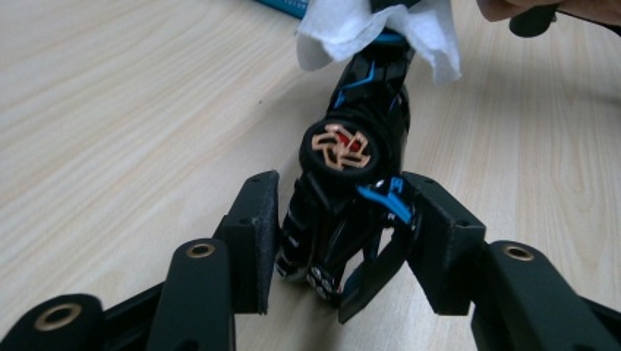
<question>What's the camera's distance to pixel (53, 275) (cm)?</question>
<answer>about 12.0 cm</answer>
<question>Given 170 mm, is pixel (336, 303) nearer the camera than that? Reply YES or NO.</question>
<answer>YES</answer>
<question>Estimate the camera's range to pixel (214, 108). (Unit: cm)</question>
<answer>about 18.9 cm</answer>
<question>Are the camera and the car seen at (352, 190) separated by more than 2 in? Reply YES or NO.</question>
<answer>YES</answer>
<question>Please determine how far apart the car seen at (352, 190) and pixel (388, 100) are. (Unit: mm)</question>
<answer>about 46 mm</answer>
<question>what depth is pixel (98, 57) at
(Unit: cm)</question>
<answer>about 20.4 cm</answer>
